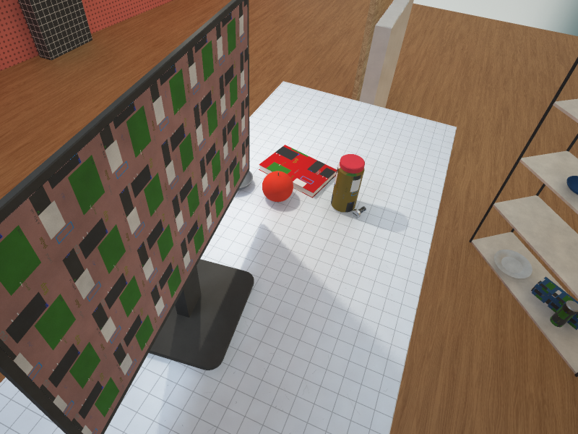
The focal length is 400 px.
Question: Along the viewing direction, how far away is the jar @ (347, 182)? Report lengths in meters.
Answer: 0.931 meters.

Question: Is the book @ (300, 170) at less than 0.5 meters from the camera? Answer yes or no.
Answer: No.

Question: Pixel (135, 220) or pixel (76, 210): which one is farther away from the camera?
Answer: Pixel (135, 220).

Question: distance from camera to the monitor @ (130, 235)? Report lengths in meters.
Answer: 0.462 meters.

